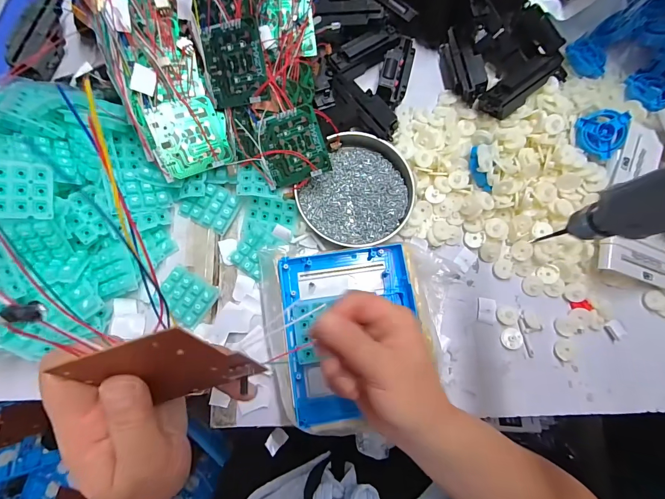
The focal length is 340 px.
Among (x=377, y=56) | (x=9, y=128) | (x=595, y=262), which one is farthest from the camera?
(x=377, y=56)

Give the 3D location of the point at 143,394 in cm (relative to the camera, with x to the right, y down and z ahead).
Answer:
(-9.5, 7.3, 16.8)

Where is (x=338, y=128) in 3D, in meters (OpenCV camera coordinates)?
(0.007, -0.140, 0.390)

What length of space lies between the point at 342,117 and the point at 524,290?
29.5cm

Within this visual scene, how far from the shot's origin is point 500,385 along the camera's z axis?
0.38 meters

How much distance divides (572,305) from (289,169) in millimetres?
368

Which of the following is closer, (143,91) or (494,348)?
(143,91)

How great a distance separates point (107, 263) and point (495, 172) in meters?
0.43

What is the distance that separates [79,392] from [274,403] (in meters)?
0.22

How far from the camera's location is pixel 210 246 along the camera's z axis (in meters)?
0.38

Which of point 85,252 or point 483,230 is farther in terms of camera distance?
point 483,230

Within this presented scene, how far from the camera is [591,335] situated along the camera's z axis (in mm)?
394

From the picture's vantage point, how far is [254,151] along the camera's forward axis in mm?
374

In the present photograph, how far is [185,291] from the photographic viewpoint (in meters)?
0.36

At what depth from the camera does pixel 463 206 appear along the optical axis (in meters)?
0.40

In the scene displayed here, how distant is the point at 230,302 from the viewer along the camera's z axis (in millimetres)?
375

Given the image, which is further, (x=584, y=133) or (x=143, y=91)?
(x=584, y=133)

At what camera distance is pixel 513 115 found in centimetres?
41.1

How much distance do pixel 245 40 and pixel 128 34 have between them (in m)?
0.12

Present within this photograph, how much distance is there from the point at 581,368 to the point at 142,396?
444 millimetres

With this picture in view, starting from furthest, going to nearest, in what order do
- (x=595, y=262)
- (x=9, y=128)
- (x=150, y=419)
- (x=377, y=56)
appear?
(x=377, y=56)
(x=595, y=262)
(x=9, y=128)
(x=150, y=419)

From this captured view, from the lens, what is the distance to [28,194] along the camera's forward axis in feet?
0.97

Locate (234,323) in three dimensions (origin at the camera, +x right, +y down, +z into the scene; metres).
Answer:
(-0.108, 0.081, 0.369)
